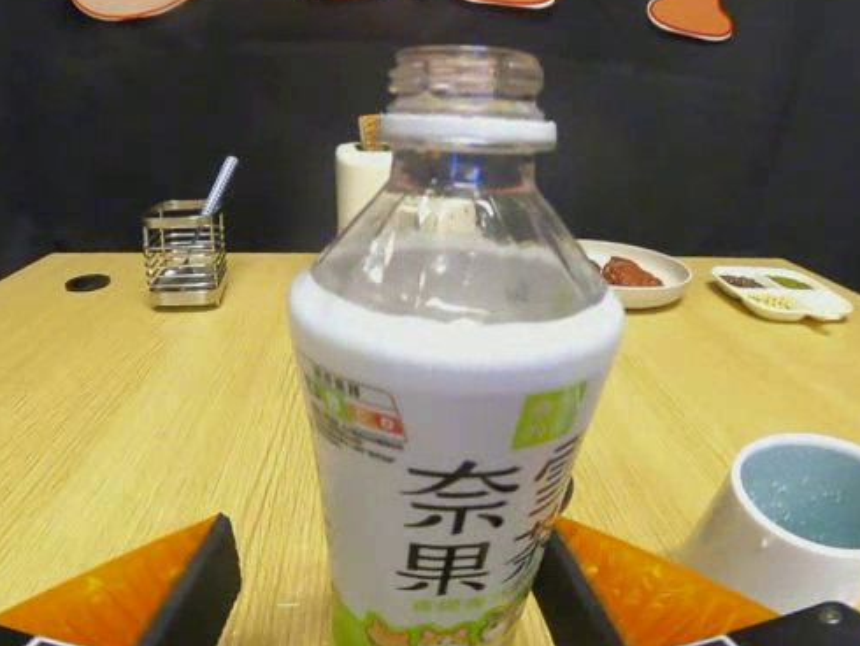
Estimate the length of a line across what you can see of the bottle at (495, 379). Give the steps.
Actual size ≈ 5.0 cm
Opposite edges: (308, 402), (611, 366)
Size in pixels = sqrt((611 - 308)^2 + (402 - 366)^2) = 305 px
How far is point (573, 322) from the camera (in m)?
0.086
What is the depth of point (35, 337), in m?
0.437
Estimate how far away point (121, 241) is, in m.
0.760
